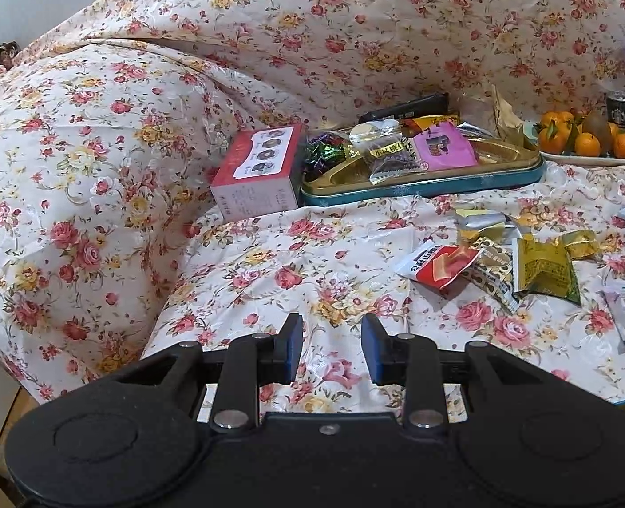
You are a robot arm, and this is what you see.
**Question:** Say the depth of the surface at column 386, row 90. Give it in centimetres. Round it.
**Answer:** 46 centimetres.

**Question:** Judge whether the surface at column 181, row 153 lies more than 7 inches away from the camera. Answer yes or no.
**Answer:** Yes.

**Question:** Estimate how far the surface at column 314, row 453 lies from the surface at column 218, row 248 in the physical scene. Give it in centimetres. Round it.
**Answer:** 35 centimetres.

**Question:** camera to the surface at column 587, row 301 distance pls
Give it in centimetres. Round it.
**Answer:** 19 centimetres.

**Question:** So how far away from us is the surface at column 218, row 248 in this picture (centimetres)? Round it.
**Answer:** 38 centimetres.

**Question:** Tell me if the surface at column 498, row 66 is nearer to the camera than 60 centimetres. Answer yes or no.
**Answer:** Yes.

